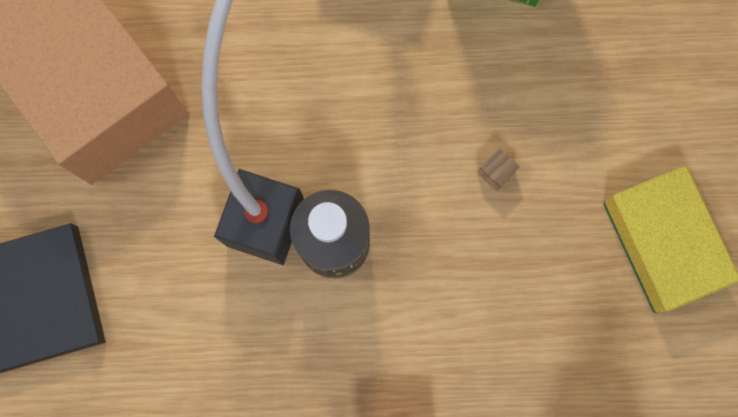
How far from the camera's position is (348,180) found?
32.77 inches

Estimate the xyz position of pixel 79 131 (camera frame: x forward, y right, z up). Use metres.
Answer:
(0.747, -0.247, 0.066)

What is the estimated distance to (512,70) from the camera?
85.0cm

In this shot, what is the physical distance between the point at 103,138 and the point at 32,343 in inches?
7.79

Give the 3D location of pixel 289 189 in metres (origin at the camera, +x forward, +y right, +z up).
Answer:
(0.755, -0.069, 0.016)

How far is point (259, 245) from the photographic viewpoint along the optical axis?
74.7cm

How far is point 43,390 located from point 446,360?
14.53 inches

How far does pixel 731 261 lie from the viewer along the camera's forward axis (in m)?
0.780

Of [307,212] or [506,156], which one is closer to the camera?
[307,212]

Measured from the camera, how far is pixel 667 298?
774 mm

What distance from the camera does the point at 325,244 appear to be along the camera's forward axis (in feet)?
2.307

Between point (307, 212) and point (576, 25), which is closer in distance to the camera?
point (307, 212)

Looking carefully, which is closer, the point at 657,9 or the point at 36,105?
the point at 36,105

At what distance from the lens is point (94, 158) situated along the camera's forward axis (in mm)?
782

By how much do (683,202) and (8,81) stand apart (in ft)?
1.984

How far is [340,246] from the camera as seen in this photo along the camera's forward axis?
70.7 cm

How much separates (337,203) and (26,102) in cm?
28.4
